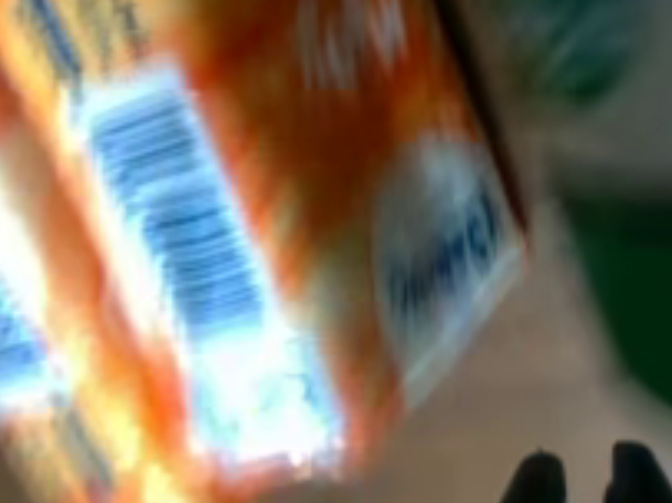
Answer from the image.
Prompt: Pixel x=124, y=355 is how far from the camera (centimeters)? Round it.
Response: 13 centimeters

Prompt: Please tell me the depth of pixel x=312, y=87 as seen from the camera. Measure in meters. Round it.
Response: 0.12 meters

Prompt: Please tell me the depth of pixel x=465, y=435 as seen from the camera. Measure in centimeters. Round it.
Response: 18 centimeters

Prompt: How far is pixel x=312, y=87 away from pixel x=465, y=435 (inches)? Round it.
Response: 3 inches

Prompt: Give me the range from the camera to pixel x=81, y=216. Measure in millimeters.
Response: 128 millimeters

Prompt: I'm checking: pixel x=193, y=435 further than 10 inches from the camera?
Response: No

